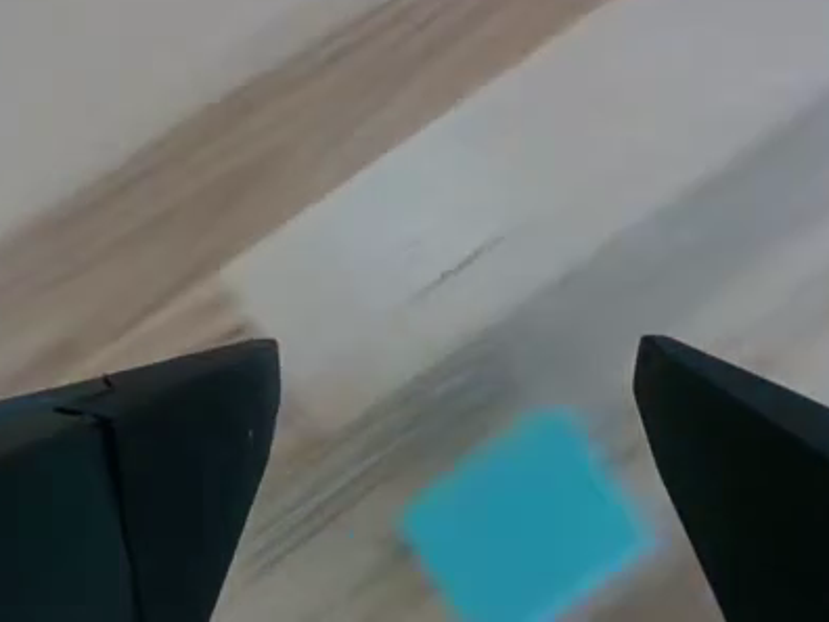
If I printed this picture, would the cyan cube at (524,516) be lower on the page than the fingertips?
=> yes
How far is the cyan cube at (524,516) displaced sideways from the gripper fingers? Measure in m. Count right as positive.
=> 0.017
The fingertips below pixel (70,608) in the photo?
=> no
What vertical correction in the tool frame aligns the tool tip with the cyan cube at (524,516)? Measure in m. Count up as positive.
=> -0.044
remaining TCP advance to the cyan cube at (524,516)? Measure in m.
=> 0.018
